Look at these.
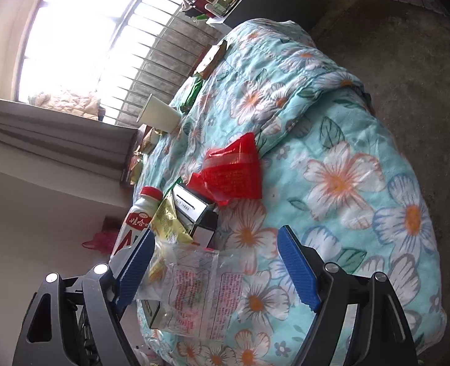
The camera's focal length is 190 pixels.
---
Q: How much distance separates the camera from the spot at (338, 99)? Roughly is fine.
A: 0.14 m.
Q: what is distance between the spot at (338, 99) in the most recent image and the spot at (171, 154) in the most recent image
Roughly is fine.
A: 0.31 m.
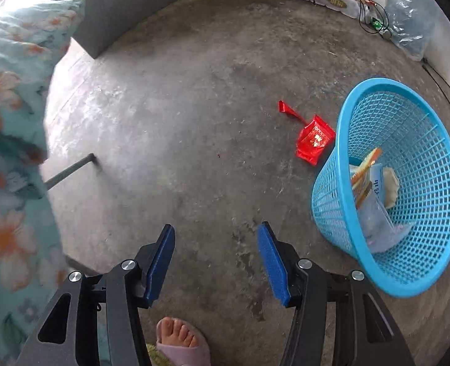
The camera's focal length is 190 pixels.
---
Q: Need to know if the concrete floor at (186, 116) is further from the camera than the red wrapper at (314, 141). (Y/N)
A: Y.
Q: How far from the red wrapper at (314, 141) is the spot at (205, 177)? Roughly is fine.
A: 0.23 m.
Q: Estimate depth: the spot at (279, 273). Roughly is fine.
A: 0.08 m.
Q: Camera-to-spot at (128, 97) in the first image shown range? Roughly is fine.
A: 1.99 m.
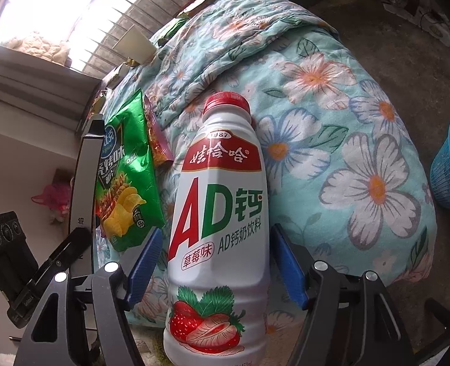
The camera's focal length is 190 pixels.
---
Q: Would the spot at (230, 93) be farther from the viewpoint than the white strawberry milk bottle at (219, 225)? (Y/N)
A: Y.
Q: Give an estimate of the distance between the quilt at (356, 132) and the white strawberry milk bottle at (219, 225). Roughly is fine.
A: 0.11 m.
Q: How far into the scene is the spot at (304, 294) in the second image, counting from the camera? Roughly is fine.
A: 0.06 m.
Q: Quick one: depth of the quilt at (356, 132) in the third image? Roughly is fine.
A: 0.11 m.
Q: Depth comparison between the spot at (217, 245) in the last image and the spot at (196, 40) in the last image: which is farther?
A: The spot at (196, 40) in the last image.
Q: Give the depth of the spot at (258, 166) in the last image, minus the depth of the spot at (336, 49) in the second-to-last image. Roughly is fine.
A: -0.29 m.
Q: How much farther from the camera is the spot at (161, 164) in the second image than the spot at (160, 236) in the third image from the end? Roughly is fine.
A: 0.17 m.
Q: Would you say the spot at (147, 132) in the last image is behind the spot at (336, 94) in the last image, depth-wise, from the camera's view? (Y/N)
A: Y.
